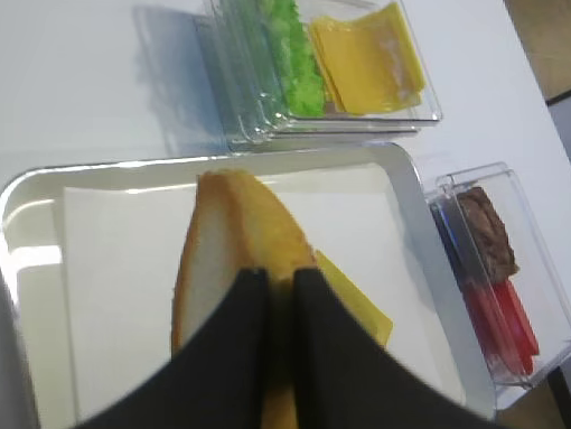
Find the distance between the spot at pixel (422, 347) and the camera. [centimetres] Tell me briefly.
Answer: About 47.6 cm from the camera.
Find the distance between the bun at (239, 229) and the camera. [centimetres] Tell me briefly.
Answer: About 12.9 cm from the camera.
Find the distance between the spot at pixel (457, 309) and the camera. [centimetres] Tell me briefly.
Answer: About 49.5 cm from the camera.
Find the distance between the spot at pixel (90, 229) and the camera. [centimetres] Tell me briefly.
Answer: About 30.9 cm from the camera.
Find the distance between the spot at pixel (465, 389) and the camera. [centimetres] Tell me briefly.
Answer: About 49.3 cm from the camera.
Find the distance between the spot at pixel (409, 193) and the camera. [centimetres] Tell me briefly.
Answer: About 51.3 cm from the camera.
Straight-line distance, the bun at (239, 229) to the spot at pixel (422, 347) (centimetres)? Tell me briefly.
Answer: Around 38.5 cm.
What's the range from the camera to the spot at pixel (414, 218) (centimetres)? Tell me briefly.
Answer: Around 51.1 cm.
